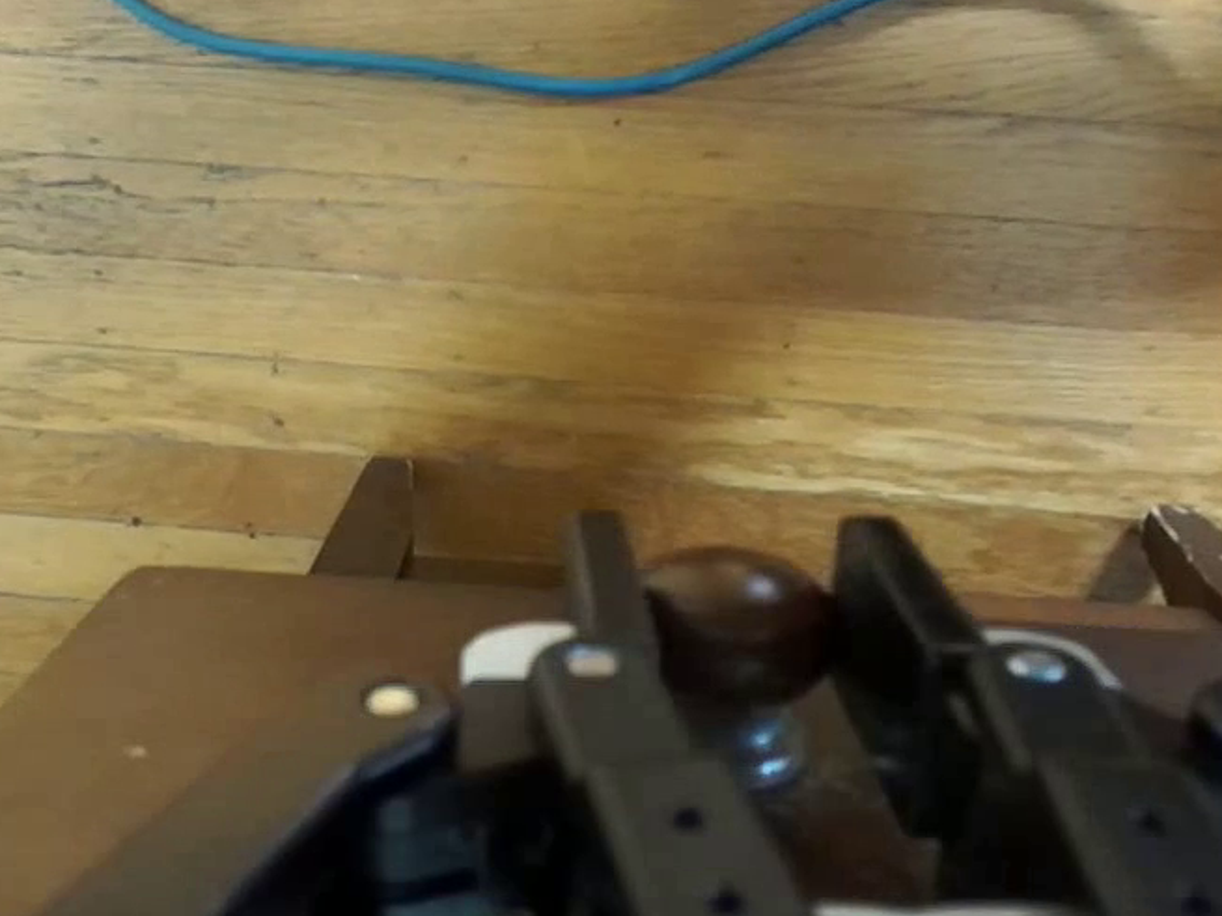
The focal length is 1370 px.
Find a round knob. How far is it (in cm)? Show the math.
Position in the image: (741, 605)
Edges: (737, 549), (737, 704)
Apparent size = 704 − 549 = 155 px
True size ≈ 1.9 cm
Distance from the camera = focal length × true size ÷ apparent size = 1370 × 1.9 ÷ 155 = 16.8 cm
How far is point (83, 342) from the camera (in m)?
0.787
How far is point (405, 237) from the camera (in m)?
0.752
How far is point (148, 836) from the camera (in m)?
0.101
